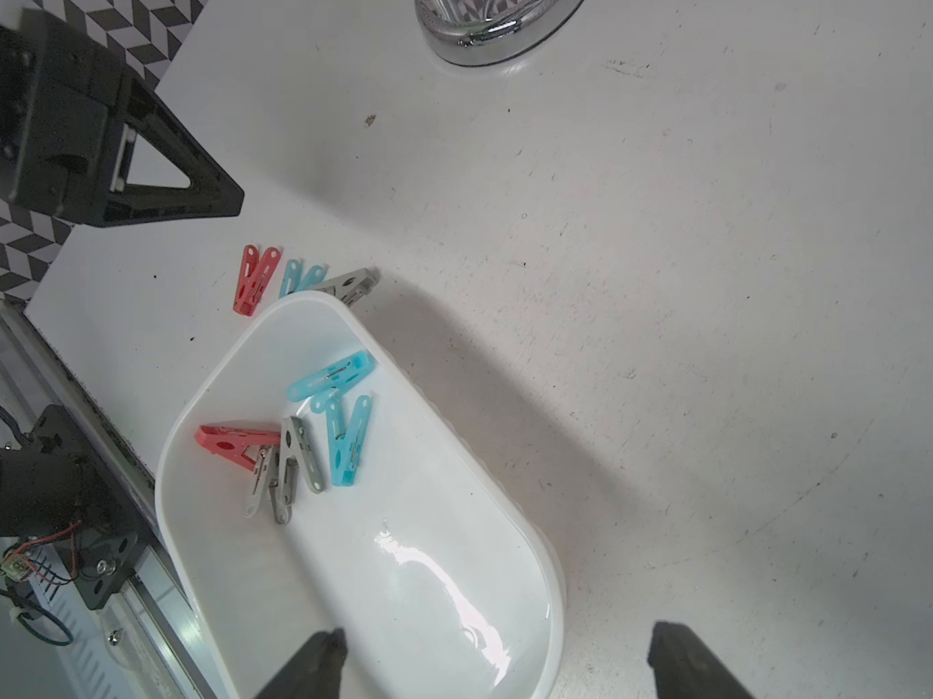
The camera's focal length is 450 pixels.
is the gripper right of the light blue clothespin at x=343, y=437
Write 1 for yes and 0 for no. 1
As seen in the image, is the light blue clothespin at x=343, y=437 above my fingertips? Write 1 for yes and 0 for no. 1.
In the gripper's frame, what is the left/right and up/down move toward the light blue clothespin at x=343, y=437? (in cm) Shift 8.1cm left and 7.8cm down.
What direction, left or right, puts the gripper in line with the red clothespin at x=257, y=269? Should be left.
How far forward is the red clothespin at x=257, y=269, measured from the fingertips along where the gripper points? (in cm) Looks like 29.9cm.
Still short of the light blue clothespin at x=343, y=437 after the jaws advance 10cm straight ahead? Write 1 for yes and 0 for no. 1
